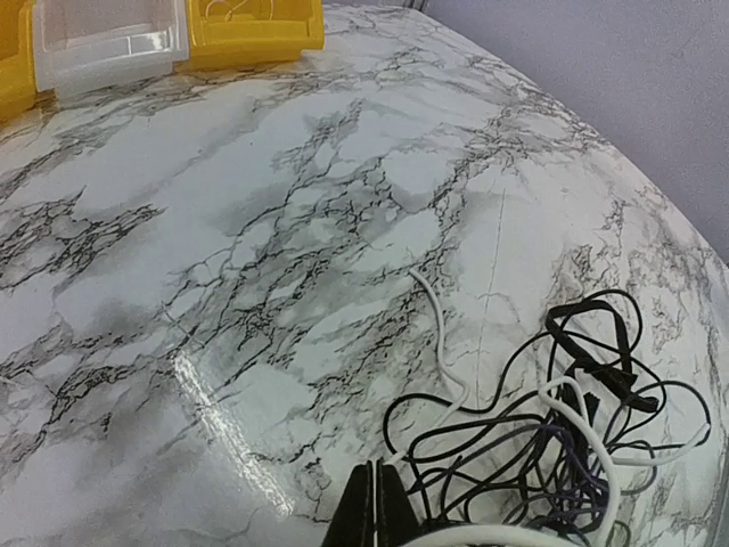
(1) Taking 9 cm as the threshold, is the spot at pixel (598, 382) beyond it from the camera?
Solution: Yes.
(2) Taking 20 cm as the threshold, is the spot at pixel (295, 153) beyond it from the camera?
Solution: Yes.
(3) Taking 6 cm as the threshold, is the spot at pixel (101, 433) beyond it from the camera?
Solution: Yes.
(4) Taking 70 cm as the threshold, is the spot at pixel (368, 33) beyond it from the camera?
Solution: No.
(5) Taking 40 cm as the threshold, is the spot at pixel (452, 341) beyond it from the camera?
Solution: No.
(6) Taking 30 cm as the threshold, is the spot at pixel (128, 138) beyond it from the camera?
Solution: No.
